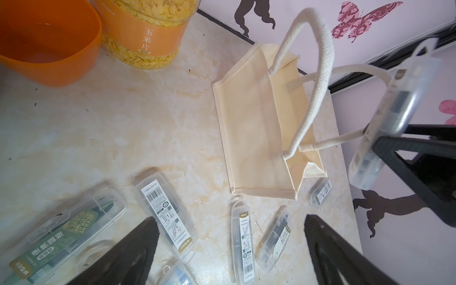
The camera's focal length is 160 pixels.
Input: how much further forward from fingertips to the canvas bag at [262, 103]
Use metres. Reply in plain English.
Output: The axial distance from the jaws to the canvas bag at [262, 103] is 0.199 metres.
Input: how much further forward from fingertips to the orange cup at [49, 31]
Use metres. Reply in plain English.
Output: The axial distance from the jaws to the orange cup at [49, 31] is 0.203 metres.
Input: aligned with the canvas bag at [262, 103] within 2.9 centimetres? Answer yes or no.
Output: no
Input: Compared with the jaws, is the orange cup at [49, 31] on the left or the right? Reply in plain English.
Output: To bring the tool in line with the orange cup at [49, 31], nudge it left.
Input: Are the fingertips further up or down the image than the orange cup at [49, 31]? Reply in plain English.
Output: In the image, the fingertips appear further down.
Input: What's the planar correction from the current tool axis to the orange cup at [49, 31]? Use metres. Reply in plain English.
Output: In gripper coordinates, pointing the fingers straight at the orange cup at [49, 31] calls for a shift of 0.256 metres to the left and 0.111 metres up.
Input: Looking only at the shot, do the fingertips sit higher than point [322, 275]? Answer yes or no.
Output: Yes.
